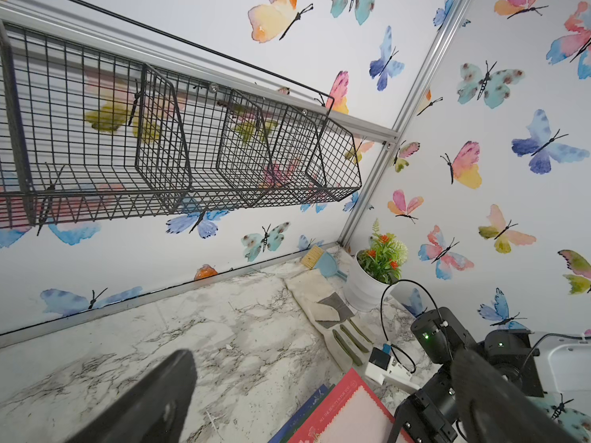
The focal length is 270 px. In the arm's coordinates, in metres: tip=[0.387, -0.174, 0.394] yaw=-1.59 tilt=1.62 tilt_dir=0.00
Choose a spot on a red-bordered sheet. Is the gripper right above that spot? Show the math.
Red-bordered sheet: pixel (348, 418)
Going straight down, the gripper lands: below the image
Offset right in the image ≈ 0.165 m
Offset up in the image ≈ 0.177 m
Image right, in the arm's axes = (cos(yaw), sin(yaw)) = (cos(-1.59), sin(-1.59)) = (-0.019, -1.000)
Image up, in the arm's axes = (-sin(yaw), cos(yaw)) = (1.000, -0.019)
Move = offset right * image right + offset up * image up = 0.165 * (-0.019, -1.000) + 0.177 * (1.000, -0.019) = (0.174, -0.168) m
Goal = tip + move = (0.387, -0.174) + (0.174, -0.168) = (0.561, -0.342) m
Distance to move = sqrt(0.174^2 + (-0.168)^2) = 0.242 m
Lined up (within 0.02 m)? 0.242 >= 0.02, so no
